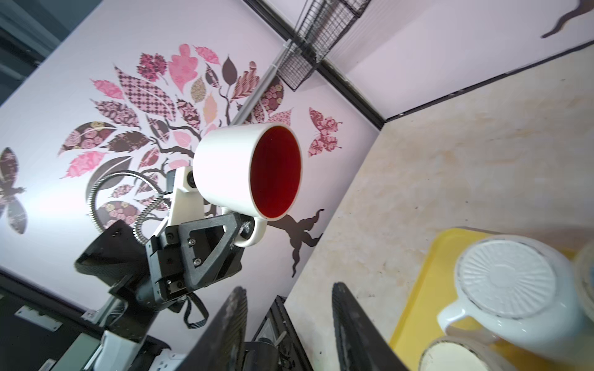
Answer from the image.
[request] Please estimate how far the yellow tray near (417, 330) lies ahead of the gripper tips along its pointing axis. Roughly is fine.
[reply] 12 centimetres or so.
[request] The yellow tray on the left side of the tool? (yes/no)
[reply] no
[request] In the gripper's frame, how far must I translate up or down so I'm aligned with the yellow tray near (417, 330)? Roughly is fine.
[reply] Move the gripper 25 centimetres down.
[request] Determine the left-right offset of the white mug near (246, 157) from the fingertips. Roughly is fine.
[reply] 3 centimetres to the left.
